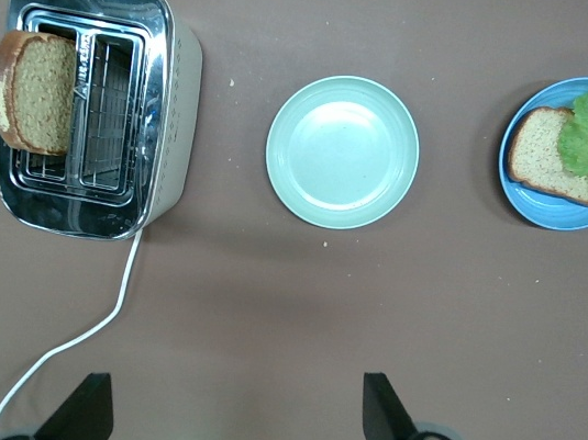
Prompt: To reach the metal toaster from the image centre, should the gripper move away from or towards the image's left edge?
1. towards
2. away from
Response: 1

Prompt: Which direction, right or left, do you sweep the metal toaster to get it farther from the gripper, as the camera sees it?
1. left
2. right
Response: 1

